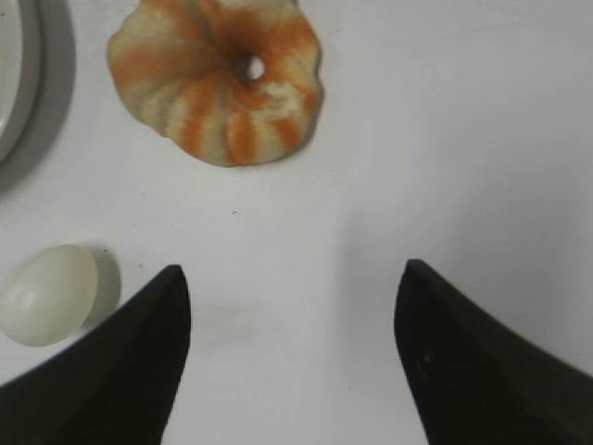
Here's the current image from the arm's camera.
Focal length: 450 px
[request] Between pixel (34, 294) and pixel (99, 339), which is nearer the lens?
[reply] Pixel (99, 339).
[request] How far is it from pixel (380, 129) over to pixel (405, 356) (inches)?
[reply] 6.1 inches.
[request] the depth at pixel (380, 129) (inches)?
[reply] 9.7 inches.
[request] Which of the two, pixel (104, 282) or pixel (186, 145), is further from the camera?
[reply] Pixel (104, 282).
